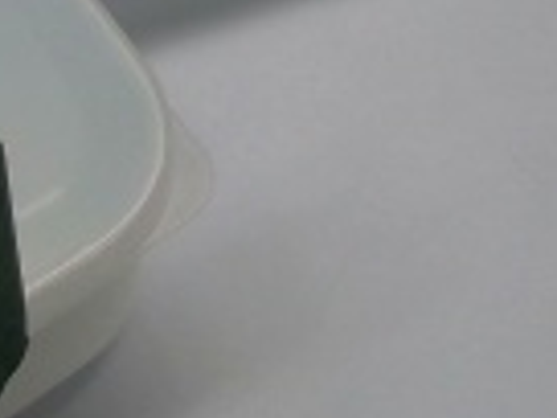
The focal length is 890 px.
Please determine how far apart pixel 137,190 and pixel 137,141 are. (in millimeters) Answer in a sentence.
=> A string stretched from pixel 137,190 to pixel 137,141 would measure 10mm.
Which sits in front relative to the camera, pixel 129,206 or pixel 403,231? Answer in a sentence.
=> Comparing pixel 129,206 and pixel 403,231, the smaller distance from the camera belongs to pixel 129,206.
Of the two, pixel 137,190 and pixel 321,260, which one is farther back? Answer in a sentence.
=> Between pixel 137,190 and pixel 321,260, the object deeper in the scene is pixel 321,260.
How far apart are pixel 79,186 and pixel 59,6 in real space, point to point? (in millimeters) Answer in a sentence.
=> The straight-line distance between pixel 79,186 and pixel 59,6 is 39mm.
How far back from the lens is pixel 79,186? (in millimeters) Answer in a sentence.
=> Looking through the camera, pixel 79,186 is about 142mm away.
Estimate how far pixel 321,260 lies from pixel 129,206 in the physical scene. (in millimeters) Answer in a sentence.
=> Pixel 129,206 and pixel 321,260 sit about 83mm from each other.
